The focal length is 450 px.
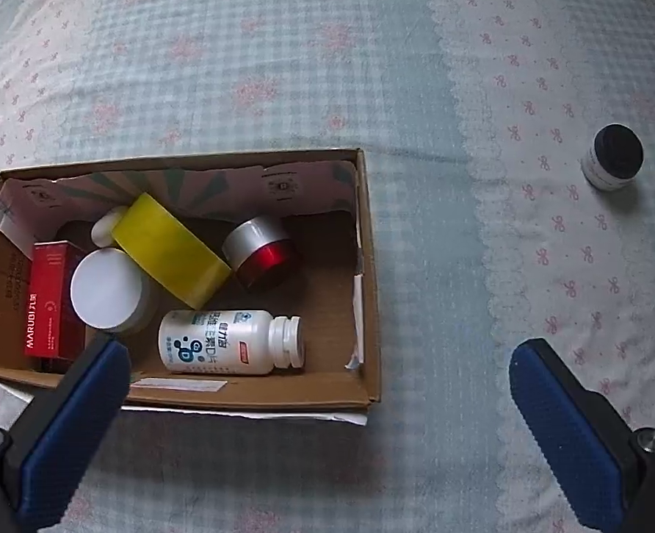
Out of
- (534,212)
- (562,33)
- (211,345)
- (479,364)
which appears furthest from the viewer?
(562,33)

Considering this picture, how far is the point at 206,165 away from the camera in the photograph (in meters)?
0.304

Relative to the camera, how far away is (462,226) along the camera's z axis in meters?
0.378

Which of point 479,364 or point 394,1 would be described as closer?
point 479,364

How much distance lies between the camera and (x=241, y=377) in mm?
323

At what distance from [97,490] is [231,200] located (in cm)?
28.7

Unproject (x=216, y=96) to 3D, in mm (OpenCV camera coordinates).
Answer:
(-112, -169, 422)

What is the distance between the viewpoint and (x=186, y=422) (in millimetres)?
346

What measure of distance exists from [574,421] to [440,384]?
0.277 m

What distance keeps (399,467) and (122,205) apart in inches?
12.43

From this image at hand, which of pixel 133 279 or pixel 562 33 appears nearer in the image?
pixel 133 279

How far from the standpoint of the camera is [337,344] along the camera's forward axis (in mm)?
355

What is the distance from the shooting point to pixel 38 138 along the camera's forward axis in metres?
0.429

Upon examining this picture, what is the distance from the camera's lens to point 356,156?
0.970 ft

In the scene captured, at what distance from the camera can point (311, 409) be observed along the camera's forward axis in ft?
0.850

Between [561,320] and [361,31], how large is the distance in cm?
35.0

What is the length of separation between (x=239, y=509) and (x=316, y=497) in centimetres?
6.4

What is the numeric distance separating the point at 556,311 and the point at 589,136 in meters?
0.185

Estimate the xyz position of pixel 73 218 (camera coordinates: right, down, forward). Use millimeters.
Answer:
(-244, -41, 385)

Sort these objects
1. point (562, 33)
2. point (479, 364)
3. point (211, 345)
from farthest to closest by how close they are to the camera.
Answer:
point (562, 33), point (479, 364), point (211, 345)

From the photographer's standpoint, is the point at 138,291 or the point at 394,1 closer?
the point at 138,291

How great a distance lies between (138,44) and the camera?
45.3cm

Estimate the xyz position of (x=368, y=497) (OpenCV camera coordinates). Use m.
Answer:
(0.033, 0.184, 0.324)
